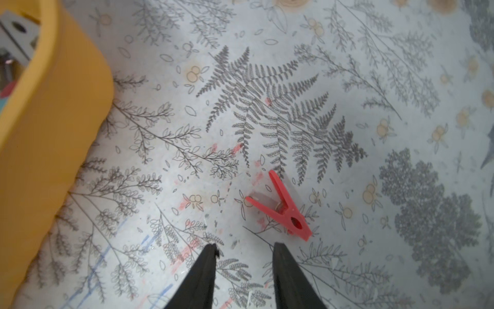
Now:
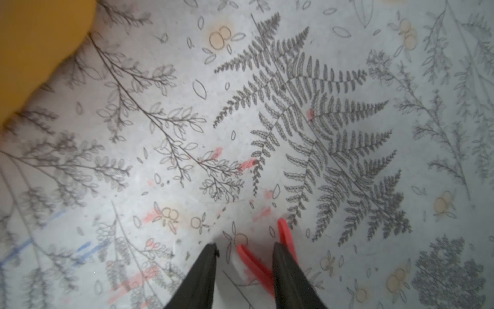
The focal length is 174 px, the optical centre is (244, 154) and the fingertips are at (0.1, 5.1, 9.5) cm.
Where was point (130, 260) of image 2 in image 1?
[178, 239]
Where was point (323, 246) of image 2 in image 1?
[308, 186]
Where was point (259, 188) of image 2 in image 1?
[250, 161]
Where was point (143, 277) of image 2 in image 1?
[190, 248]
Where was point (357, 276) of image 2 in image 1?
[340, 200]
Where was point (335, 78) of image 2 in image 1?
[277, 72]
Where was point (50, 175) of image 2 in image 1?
[111, 199]
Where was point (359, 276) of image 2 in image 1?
[341, 199]
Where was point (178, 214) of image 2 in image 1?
[201, 197]
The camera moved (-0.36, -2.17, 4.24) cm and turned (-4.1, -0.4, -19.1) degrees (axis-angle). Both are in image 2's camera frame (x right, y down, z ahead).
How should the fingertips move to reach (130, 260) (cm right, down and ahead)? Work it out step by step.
In image 1: (178, 239)
Lens distortion: small
Without the rotation = (178, 239) rotated by (4.1, 0.4, 19.1) degrees = (160, 199)
Shift in y = 199 - 260 = -61 px
Pixels from centre = 199 - 154 = 45 px
Depth = (focal length * move down - pixels from centre * move ahead) / shift = (174 * (-2.17) - 45 * 4.24) / (-61) = (-377.58 - 190.8) / (-61) = -568.38 / (-61) = 9.3 cm
Right of the camera ~ -6.1 cm
Down from the camera ~ 5.3 cm
Offset = (right, down, depth) - fingertips = (-6.1, 5.3, 9.3) - (0.1, 5.1, 9.5) = (-6.2, 0.2, -0.2) cm
Would closing now pinch that exact spot? no
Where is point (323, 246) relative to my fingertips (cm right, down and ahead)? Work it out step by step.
In image 1: (308, 186)
Lens distortion: small
Without the rotation = (308, 186) rotated by (4.1, 0.4, 19.1) degrees = (297, 193)
Shift in y = 193 - 246 = -53 px
Pixels from centre = 193 - 154 = 39 px
Depth = (focal length * move down - pixels from centre * move ahead) / shift = (174 * (-2.17) - 39 * 4.24) / (-53) = (-377.58 - 165.36) / (-53) = -542.94 / (-53) = 10.2 cm
Right of the camera ~ 4.7 cm
Down from the camera ~ 5.1 cm
Offset = (right, down, depth) - fingertips = (4.7, 5.1, 10.2) - (0.1, 5.1, 9.5) = (4.6, 0.0, 0.7) cm
Would closing now pinch that exact spot? maybe
